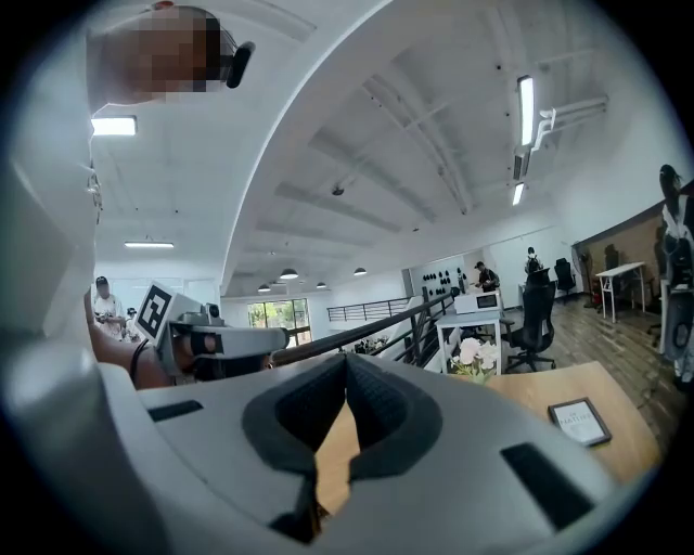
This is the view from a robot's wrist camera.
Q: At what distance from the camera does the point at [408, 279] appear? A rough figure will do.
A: 666 cm
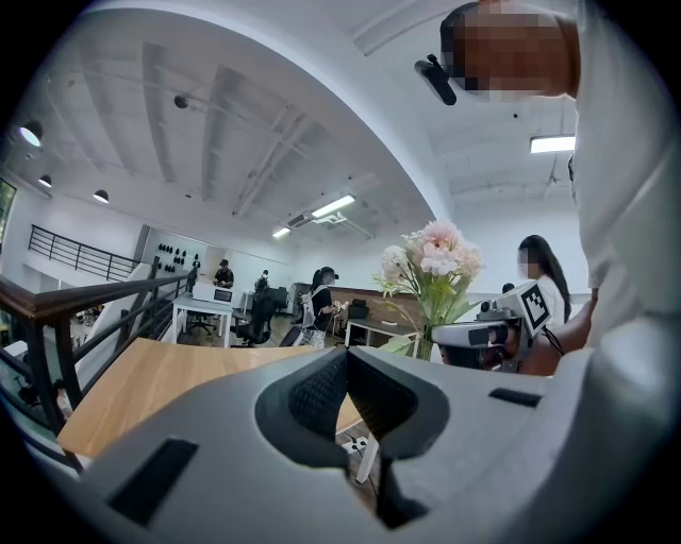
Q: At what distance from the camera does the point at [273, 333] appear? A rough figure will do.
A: 344 cm
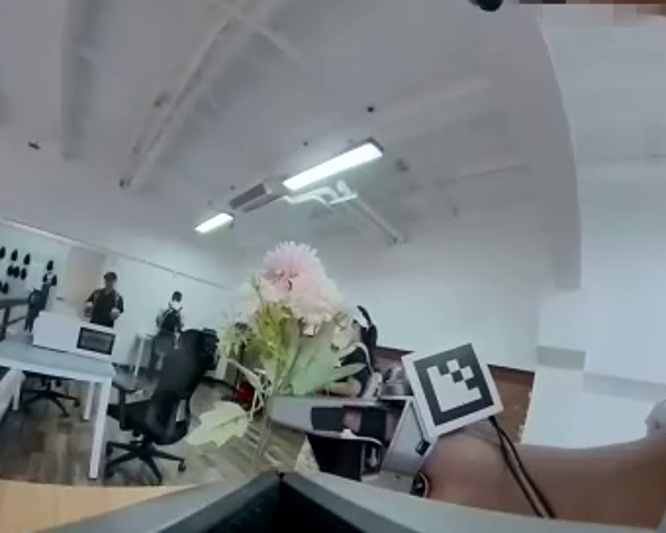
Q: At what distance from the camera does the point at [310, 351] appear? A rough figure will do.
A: 26 cm
